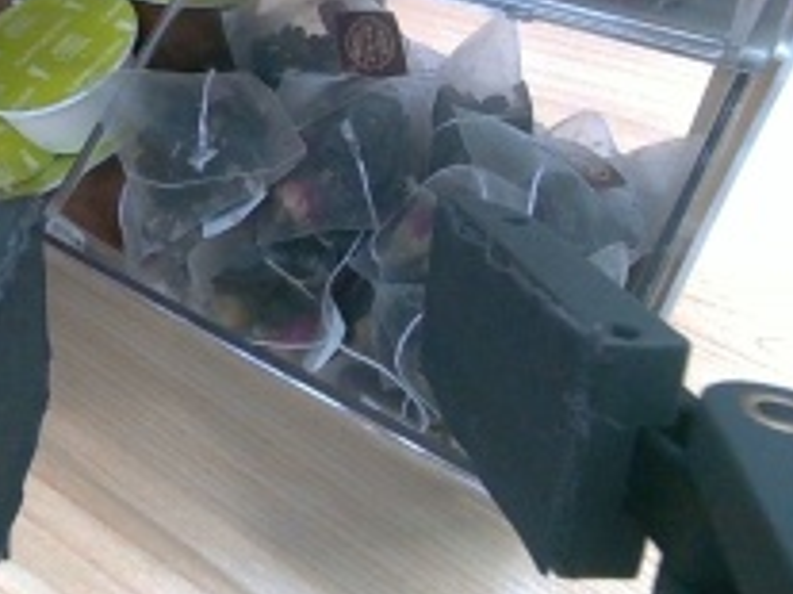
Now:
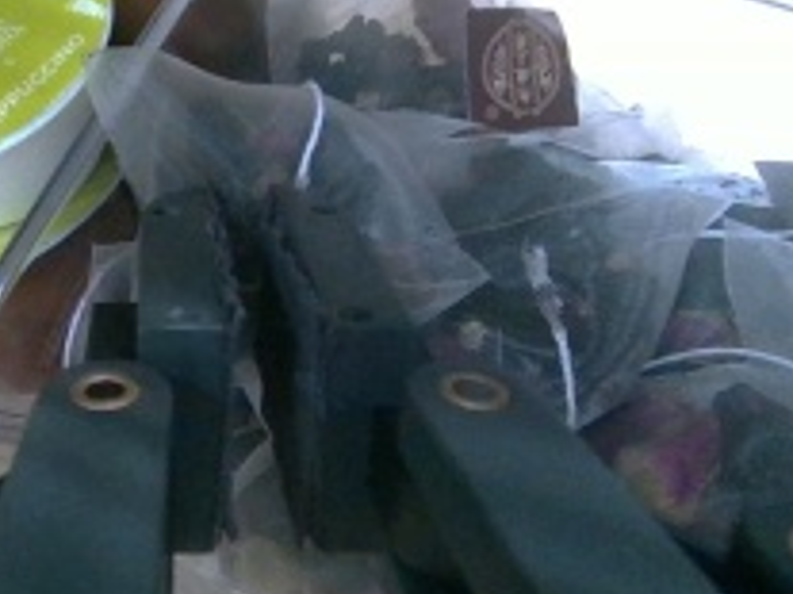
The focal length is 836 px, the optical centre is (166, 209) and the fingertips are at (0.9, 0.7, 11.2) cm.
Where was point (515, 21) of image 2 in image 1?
[363, 17]
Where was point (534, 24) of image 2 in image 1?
[375, 19]
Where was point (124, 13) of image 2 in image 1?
[144, 28]
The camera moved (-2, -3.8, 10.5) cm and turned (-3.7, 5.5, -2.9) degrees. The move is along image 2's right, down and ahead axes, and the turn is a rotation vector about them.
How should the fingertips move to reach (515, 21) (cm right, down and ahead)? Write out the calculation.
Same point in image 1: (363, 17)
Lens distortion: small
Without the rotation = (363, 17) rotated by (3.7, -5.5, 2.9) degrees = (293, -28)
Shift in x = 293 - 515 = -222 px
Pixels from centre = 293 - 166 = 127 px
Depth = (focal length * move right - pixels from centre * move ahead) / shift = (836 * (-2) - 127 * 10.5) / (-222) = (-1672 - 1333.5) / (-222) = -3005.5 / (-222) = 13.5 cm
Right of the camera = (x - centre x) * depth / focal length = (515 - 166) * 13.5 / 836 = 5.6 cm
Down from the camera = (y - centre y) * depth / focal length = (21 - 209) * 13.5 / 836 = -3.0 cm
From the fingertips = (right, down, depth) - fingertips = (5.6, -3.0, 13.5) - (0.9, 0.7, 11.2) = (4.7, -3.7, 2.3) cm
Between the fingers? no
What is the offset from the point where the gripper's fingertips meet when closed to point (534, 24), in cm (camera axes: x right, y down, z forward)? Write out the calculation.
Same point in image 1: (375, 19)
Lens distortion: small
Without the rotation = (375, 19) rotated by (3.7, -5.5, 2.9) degrees = (305, -25)
Shift in x = 305 - 534 = -229 px
Pixels from centre = 305 - 166 = 139 px
Depth = (focal length * move right - pixels from centre * move ahead) / shift = (836 * (-2) - 139 * 10.5) / (-229) = (-1672 - 1459.5) / (-229) = -3131.5 / (-229) = 13.7 cm
Right of the camera = (x - centre x) * depth / focal length = (534 - 166) * 13.7 / 836 = 6.0 cm
Down from the camera = (y - centre y) * depth / focal length = (24 - 209) * 13.7 / 836 = -3.0 cm
From the fingertips = (right, down, depth) - fingertips = (6.0, -3.0, 13.7) - (0.9, 0.7, 11.2) = (5.1, -3.7, 2.5) cm
Between the fingers? no
